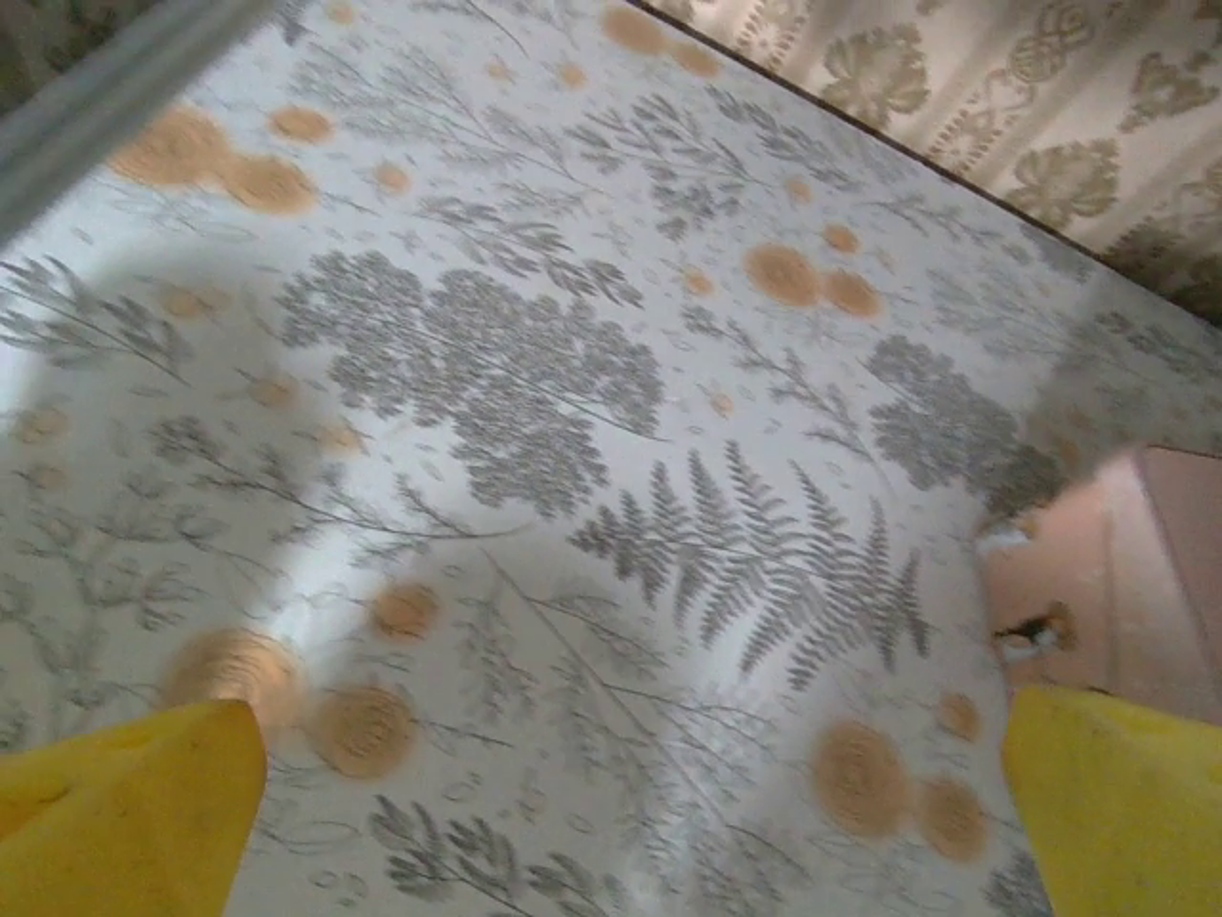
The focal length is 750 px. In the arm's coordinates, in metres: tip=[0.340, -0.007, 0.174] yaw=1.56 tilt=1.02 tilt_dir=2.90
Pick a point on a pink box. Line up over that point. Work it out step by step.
Pink box: pixel (1104, 574)
Going straight down, the gripper lands at: (454, 826)
Error right in the picture ≈ 0.224 m
Error up in the picture ≈ 0.082 m
Picture right, in the arm's axes = (cos(yaw), sin(yaw)) = (cos(1.56), sin(1.56)) = (0.011, 1.000)
Picture up, in the arm's axes = (-sin(yaw), cos(yaw)) = (-1.000, 0.011)
Move = error right × picture right + error up × picture up = 0.224 × (0.011, 1.000) + 0.082 × (-1.000, 0.011) = (-0.080, 0.225) m
Goal = tip + move = (0.340, -0.007) + (-0.080, 0.225) = (0.260, 0.218) m
Length of the move = √((-0.080)² + 0.225²) = 0.239 m
Already lined up (within 0.02 m)? 0.239 ≥ 0.02, so no
